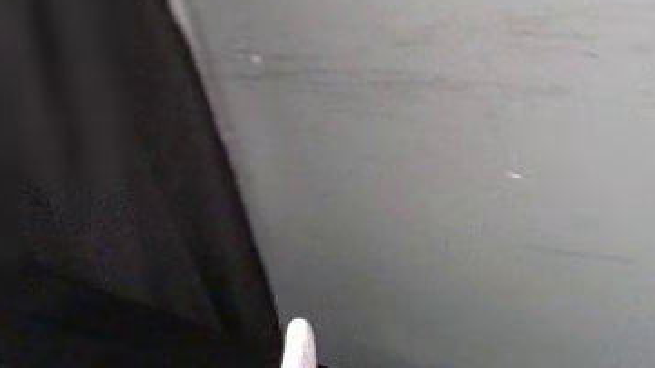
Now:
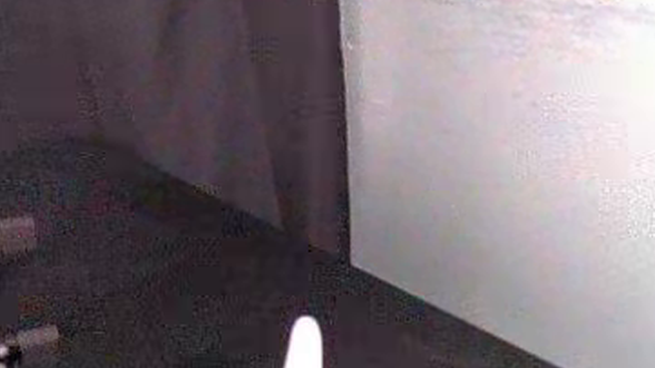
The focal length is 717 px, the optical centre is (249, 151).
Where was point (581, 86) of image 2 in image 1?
[417, 144]
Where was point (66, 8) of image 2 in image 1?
out of view
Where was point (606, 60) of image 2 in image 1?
[430, 122]
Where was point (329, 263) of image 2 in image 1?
[237, 349]
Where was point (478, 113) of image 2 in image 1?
[346, 176]
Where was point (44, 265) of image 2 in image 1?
out of view
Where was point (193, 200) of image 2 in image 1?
[120, 313]
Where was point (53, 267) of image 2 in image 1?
out of view
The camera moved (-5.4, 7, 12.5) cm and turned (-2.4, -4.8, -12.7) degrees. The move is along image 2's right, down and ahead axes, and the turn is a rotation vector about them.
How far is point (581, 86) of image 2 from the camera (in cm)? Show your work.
Match in image 1: (417, 144)
Lens distortion: small
Corrected for the turn = (417, 144) rotated by (2.4, 4.8, 12.7) degrees = (482, 158)
Shift in x = 482 − 581 = -99 px
Pixels from centre = 482 − 249 = 233 px
Depth = (focal length × move right − pixels from centre × move ahead) ÷ shift = (717 × (-5.4) − 233 × 12.5) ÷ (-99) = (-3871.8 − 2912.5) ÷ (-99) = -6784.3 ÷ (-99) = 68.5 cm
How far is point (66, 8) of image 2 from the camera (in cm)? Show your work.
Match in image 1: out of view, so can't triangulate
Estimated depth ≈ 79.4 cm
